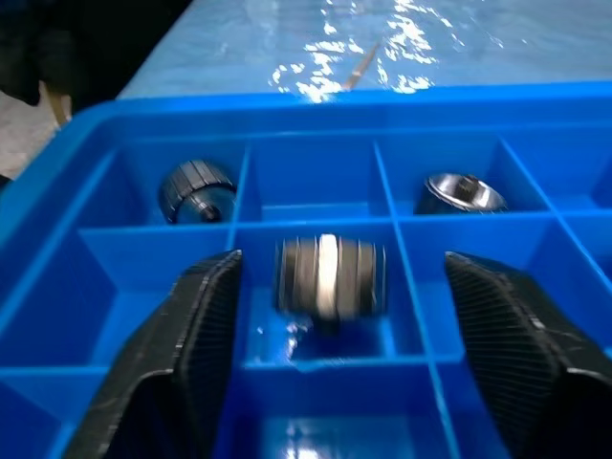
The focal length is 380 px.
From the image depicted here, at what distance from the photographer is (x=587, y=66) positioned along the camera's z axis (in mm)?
310

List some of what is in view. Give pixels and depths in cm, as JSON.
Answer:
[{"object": "roller", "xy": [329, 276], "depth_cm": 10.8}]

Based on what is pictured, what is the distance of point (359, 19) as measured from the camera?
412mm

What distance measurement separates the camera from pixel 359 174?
0.542 ft

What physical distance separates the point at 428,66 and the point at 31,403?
0.342 metres

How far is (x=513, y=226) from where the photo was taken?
12.7 cm

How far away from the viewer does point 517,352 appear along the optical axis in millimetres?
68

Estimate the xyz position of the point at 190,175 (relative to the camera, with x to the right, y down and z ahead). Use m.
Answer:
(-0.044, -0.021, 0.149)

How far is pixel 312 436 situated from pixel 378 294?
0.046 metres

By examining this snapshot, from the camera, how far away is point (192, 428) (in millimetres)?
63

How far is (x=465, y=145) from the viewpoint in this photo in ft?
0.520

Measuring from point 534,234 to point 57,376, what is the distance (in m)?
0.149

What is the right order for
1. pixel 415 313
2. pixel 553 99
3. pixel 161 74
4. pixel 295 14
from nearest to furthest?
pixel 415 313 < pixel 553 99 < pixel 161 74 < pixel 295 14

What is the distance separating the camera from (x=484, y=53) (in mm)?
338

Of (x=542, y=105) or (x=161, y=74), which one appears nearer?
(x=542, y=105)

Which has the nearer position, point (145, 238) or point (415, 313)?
point (415, 313)

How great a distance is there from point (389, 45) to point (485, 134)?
243mm

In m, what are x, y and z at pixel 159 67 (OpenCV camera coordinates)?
(-0.126, -0.144, 0.331)
